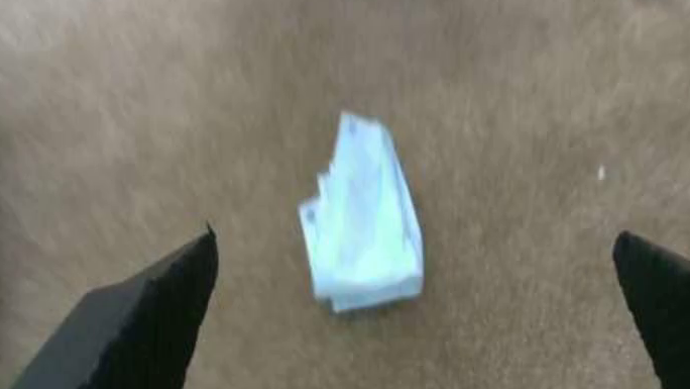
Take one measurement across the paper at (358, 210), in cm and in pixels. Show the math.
Actual size: about 7.7 cm
Endpoints: (300, 221), (412, 200)
Apparent size = sqrt((412 - 300)^2 + (221 - 200)^2) = 114 px
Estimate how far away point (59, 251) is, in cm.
33.7
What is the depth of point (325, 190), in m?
0.319
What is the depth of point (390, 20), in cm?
40.1
